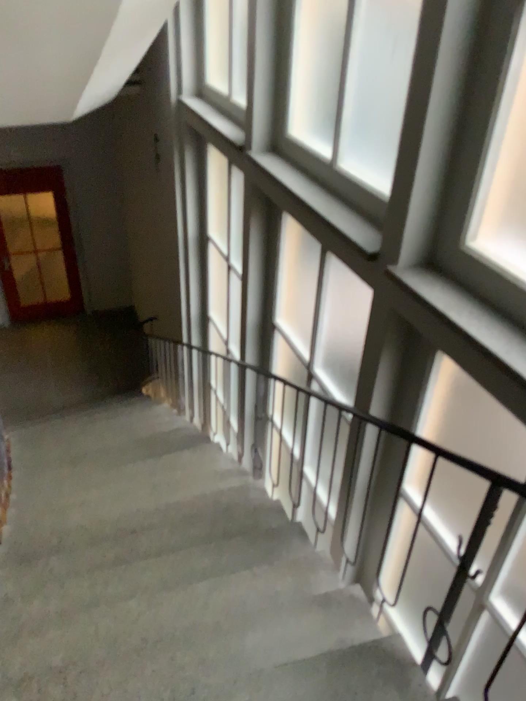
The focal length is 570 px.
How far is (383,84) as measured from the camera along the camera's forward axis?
89.6 inches

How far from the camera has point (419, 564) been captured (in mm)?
2598

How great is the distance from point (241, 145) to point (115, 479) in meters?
2.55

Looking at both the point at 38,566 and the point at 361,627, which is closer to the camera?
the point at 361,627

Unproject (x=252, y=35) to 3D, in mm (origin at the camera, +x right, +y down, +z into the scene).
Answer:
(-62, -1945, 3625)

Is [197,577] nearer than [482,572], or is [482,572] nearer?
[482,572]

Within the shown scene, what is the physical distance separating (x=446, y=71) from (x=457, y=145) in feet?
0.82

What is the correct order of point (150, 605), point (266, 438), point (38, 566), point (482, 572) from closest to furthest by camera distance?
point (482, 572) → point (150, 605) → point (38, 566) → point (266, 438)

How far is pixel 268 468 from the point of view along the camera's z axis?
365 cm

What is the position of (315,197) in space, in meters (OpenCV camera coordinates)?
(0.27, -0.74, 2.92)

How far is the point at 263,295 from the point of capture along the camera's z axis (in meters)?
4.09

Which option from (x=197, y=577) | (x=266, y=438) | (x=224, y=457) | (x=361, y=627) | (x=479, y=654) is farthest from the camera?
(x=224, y=457)

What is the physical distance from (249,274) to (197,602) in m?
2.42

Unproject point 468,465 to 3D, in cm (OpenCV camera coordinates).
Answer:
(63, 37, 174)

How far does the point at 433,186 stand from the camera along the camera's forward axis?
2.14 m

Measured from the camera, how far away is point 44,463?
486cm

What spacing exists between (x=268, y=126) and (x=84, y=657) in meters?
2.91

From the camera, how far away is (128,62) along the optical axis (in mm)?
4004

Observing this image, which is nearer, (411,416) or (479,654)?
(479,654)

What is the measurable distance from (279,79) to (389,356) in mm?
1841

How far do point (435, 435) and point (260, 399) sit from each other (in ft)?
4.94

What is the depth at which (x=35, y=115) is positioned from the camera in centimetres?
449

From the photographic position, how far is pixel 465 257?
210cm
